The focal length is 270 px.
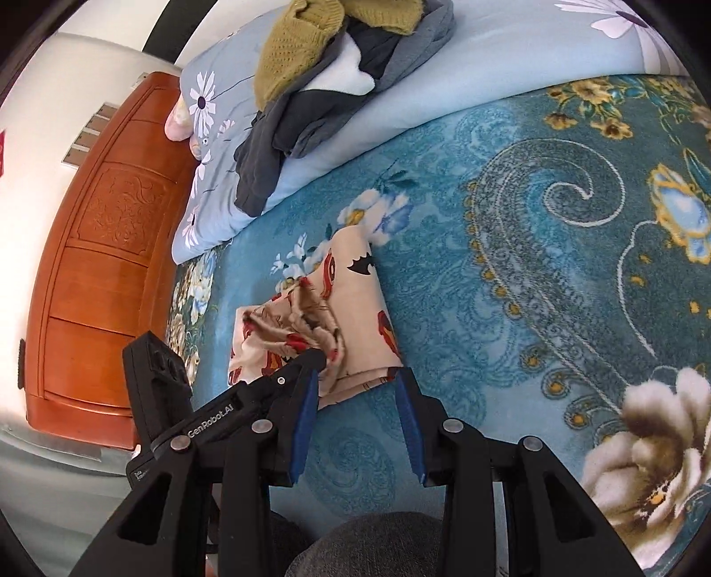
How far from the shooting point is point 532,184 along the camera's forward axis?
0.172 metres

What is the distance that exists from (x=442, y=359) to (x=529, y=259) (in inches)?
3.97

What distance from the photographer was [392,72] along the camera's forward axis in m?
0.226

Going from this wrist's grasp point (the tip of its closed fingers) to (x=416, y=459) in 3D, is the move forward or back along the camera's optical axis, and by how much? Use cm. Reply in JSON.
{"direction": "back", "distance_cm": 5.5}

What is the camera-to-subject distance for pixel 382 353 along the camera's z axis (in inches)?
8.31

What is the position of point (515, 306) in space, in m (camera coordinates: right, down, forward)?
(0.115, 0.000, 0.171)

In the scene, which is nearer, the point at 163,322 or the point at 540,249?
the point at 540,249

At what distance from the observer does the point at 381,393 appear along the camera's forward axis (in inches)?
9.12

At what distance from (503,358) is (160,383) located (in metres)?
0.254

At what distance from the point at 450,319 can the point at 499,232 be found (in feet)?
0.264

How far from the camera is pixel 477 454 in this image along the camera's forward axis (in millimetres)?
63

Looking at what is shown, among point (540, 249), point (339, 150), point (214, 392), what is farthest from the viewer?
point (214, 392)

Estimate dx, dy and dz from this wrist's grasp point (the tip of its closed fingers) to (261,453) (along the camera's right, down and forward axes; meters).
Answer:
(-0.028, 0.007, -0.061)

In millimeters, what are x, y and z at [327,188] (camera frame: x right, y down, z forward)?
(-37, -163, 356)

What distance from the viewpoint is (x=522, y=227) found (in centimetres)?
17.5

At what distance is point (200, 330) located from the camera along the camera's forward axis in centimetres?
58.7

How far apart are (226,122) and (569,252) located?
2.845 ft

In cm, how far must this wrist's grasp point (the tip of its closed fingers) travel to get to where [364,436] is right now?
13.3

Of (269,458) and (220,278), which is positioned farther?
(220,278)

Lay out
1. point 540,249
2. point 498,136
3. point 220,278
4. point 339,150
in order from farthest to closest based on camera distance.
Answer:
point 220,278
point 339,150
point 498,136
point 540,249

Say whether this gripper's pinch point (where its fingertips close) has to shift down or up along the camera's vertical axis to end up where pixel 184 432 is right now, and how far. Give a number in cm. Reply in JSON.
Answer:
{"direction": "down", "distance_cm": 3.8}

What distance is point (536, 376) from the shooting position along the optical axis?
14.9cm

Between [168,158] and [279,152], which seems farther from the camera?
[168,158]

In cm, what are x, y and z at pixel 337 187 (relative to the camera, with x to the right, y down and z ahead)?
(-2.2, -15.8, 34.1)

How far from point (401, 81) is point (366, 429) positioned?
37.7 centimetres

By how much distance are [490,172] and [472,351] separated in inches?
6.14

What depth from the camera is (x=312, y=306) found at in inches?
10.32
